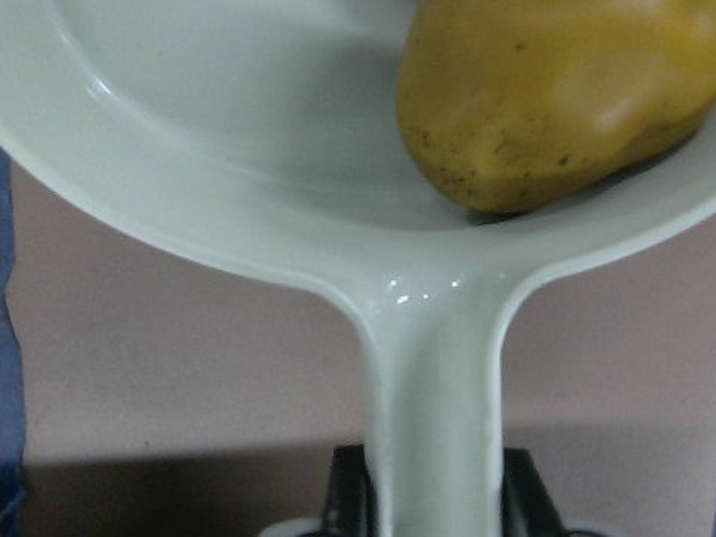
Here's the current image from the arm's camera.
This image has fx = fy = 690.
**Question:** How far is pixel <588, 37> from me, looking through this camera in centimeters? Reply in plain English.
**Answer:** 13.7 centimetres from the camera.

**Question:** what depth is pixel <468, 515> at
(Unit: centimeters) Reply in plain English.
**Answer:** 13.9 centimetres.

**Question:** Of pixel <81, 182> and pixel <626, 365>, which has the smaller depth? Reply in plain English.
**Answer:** pixel <81, 182>

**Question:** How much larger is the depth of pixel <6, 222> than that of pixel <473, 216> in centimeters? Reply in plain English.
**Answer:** My estimate is 2.7 centimetres.

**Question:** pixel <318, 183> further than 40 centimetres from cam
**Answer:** No.

